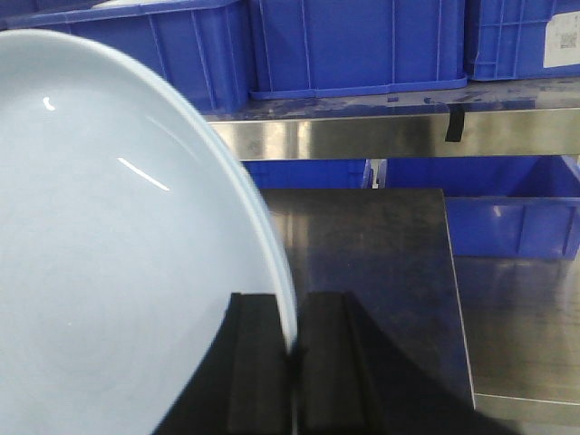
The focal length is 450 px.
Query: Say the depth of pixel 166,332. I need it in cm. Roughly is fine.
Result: 15
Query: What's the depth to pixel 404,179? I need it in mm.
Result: 1289
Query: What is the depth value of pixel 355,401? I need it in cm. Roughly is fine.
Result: 8
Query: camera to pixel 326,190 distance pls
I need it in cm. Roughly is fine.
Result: 62
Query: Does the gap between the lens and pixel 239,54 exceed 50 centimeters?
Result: Yes
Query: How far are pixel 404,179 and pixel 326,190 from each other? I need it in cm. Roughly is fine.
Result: 72
